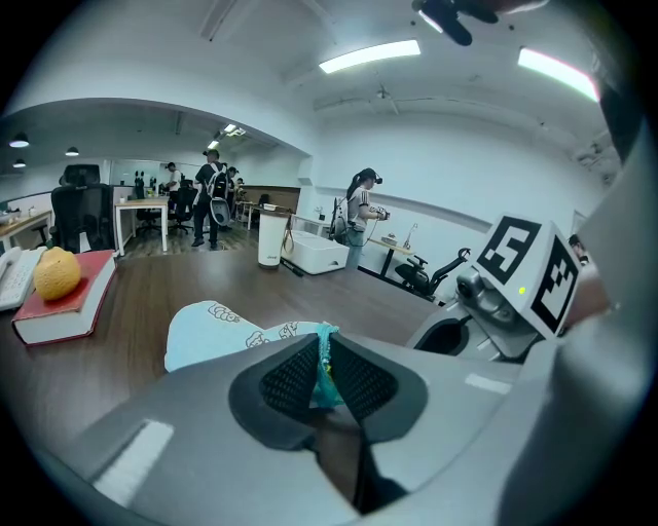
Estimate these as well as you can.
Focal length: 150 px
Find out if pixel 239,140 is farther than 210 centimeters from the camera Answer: Yes
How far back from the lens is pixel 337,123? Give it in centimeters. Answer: ~270.8 centimeters
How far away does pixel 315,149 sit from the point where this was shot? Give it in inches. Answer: ~118.1 inches
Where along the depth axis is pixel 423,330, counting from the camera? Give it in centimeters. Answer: ~14.6 centimeters
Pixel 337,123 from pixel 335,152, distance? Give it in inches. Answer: ~28.5 inches
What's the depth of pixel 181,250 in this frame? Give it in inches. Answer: ~76.3 inches
